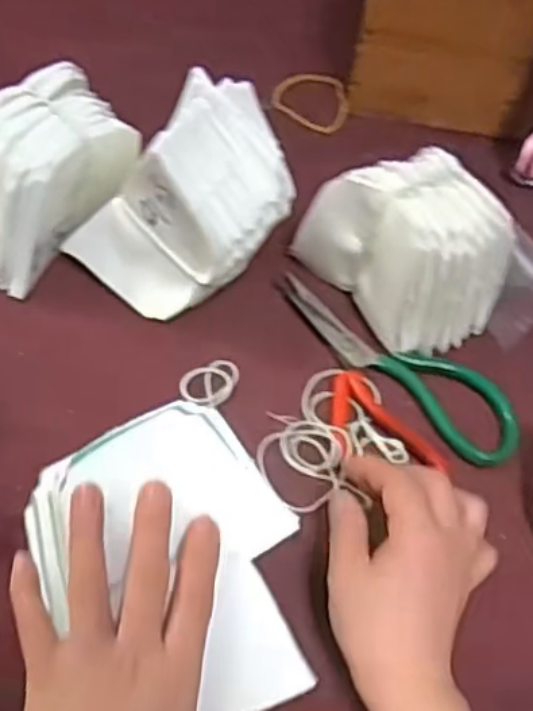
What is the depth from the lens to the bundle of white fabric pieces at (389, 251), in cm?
52.8
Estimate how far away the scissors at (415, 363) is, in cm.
52.5
